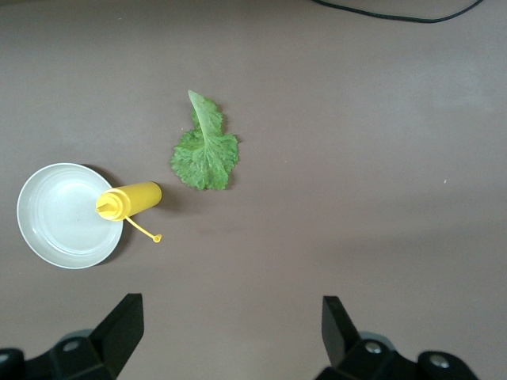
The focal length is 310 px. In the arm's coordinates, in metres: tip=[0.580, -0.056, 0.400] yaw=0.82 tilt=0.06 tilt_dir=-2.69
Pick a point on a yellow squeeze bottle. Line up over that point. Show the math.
Yellow squeeze bottle: at (119, 203)
Where the gripper would land: (258, 202)
Offset right in the image ≈ -0.185 m
Offset up in the image ≈ 0.020 m
Image right, in the arm's axes = (cos(yaw), sin(yaw)) = (cos(0.82), sin(0.82)) = (0.682, 0.731)
Image up, in the arm's axes = (-sin(yaw), cos(yaw)) = (-0.731, 0.682)
Move = offset right × image right + offset up × image up = -0.185 × (0.682, 0.731) + 0.020 × (-0.731, 0.682) = (-0.141, -0.122) m
New position = tip + move = (0.580, -0.056) + (-0.141, -0.122) = (0.439, -0.178) m
Distance to move = √((-0.141)² + (-0.122)²) = 0.186 m
Already lined up (within 0.02 m)? 0.186 ≥ 0.02, so no
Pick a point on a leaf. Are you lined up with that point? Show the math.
Leaf: at (204, 157)
Where the gripper would land: (258, 202)
Offset right in the image ≈ -0.093 m
Offset up in the image ≈ 0.082 m
Image right, in the arm's axes = (cos(yaw), sin(yaw)) = (cos(0.82), sin(0.82)) = (0.682, 0.731)
Image up, in the arm's axes = (-sin(yaw), cos(yaw)) = (-0.731, 0.682)
Move = offset right × image right + offset up × image up = -0.093 × (0.682, 0.731) + 0.082 × (-0.731, 0.682) = (-0.123, -0.012) m
New position = tip + move = (0.580, -0.056) + (-0.123, -0.012) = (0.457, -0.068) m
Distance to move = √((-0.123)² + (-0.012)²) = 0.124 m
Lined up (within 0.02 m)? 0.124 ≥ 0.02, so no
